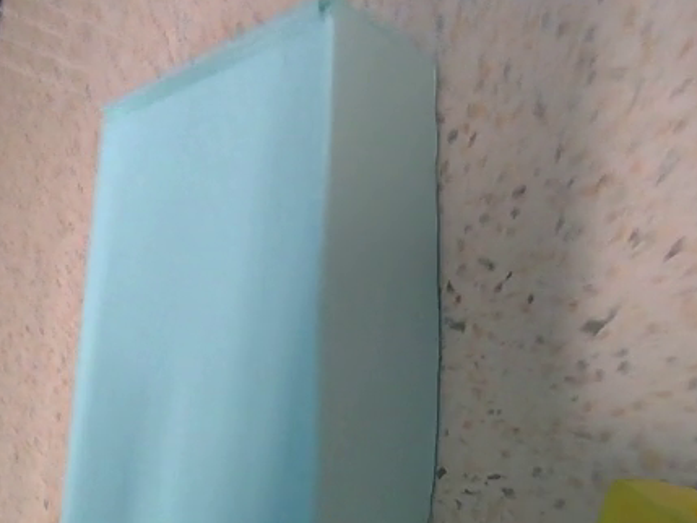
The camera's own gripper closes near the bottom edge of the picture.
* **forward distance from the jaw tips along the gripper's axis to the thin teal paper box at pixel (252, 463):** 1.4 inches
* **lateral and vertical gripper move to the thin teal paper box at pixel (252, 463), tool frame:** 0.3 inches to the left / 1.0 inches down
